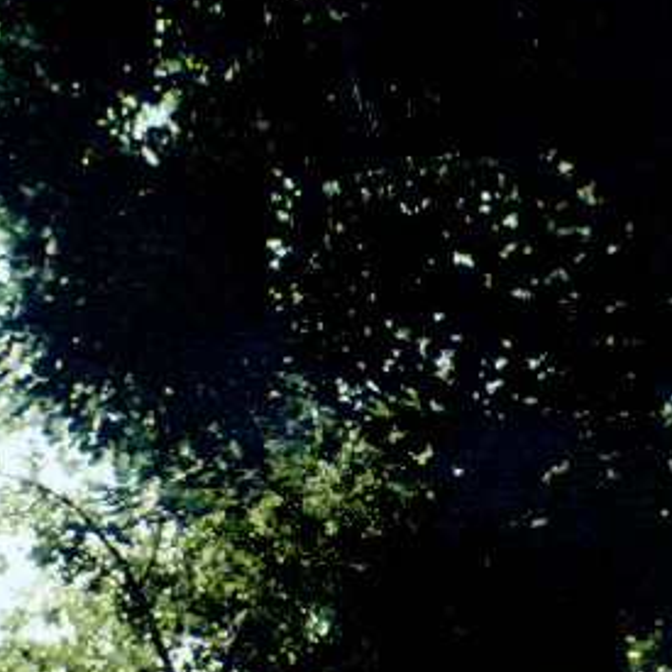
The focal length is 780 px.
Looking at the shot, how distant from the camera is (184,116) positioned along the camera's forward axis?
378 inches

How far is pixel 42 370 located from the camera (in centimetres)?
638

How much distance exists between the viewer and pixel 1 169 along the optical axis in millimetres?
9618

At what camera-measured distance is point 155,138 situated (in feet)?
38.2

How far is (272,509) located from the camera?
1095 inches

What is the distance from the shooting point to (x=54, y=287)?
6709 millimetres

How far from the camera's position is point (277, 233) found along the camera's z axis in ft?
38.2

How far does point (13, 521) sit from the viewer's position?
86.3ft

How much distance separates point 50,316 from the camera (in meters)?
6.16
